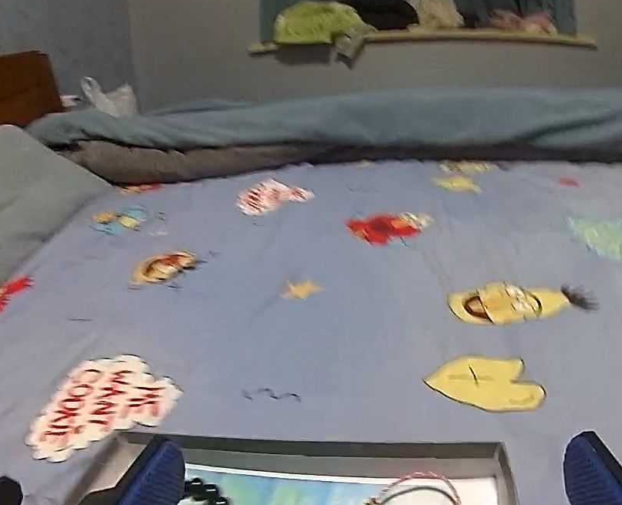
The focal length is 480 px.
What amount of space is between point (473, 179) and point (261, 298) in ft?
1.762

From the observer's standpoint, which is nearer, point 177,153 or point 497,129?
point 497,129

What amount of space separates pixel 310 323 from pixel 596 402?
0.298m

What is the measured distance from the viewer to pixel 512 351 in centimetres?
39.7

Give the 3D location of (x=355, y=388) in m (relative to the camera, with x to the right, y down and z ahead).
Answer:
(0.037, 0.115, 0.390)

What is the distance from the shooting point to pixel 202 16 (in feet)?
7.007

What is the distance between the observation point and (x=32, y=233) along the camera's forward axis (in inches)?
35.14

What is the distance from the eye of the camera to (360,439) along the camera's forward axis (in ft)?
1.094

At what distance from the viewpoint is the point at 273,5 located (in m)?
2.073

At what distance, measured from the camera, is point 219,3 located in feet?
6.871

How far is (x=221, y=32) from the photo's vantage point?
7.080 feet

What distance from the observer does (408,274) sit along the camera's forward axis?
56.9 cm

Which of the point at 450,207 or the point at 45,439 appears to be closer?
the point at 45,439

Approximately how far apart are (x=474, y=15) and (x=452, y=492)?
8.518 ft

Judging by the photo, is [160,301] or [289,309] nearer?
[289,309]

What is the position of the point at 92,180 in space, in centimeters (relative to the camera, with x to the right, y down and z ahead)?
(-58.9, -20.7, 117.9)

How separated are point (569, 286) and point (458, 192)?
0.385 metres

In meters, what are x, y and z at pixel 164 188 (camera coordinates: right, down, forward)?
(-0.350, -0.157, 1.095)

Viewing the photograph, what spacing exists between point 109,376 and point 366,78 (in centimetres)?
197.1

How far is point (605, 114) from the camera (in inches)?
35.90

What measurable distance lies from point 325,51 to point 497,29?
0.847m

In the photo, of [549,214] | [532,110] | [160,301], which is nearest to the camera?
[160,301]

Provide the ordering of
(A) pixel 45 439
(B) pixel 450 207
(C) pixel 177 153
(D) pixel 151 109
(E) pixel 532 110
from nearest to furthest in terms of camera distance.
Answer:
(A) pixel 45 439
(B) pixel 450 207
(E) pixel 532 110
(C) pixel 177 153
(D) pixel 151 109
